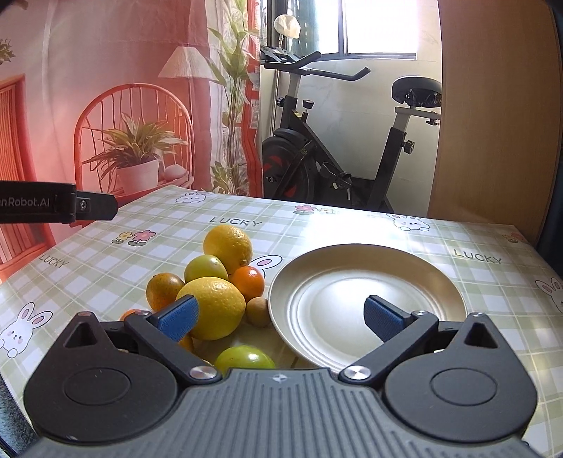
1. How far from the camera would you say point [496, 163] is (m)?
approx. 0.400 m
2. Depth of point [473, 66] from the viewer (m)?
approx. 0.355 m
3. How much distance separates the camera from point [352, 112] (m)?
approx. 1.216 m
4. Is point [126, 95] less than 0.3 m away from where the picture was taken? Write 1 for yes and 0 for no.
0
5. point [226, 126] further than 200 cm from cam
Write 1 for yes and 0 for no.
0
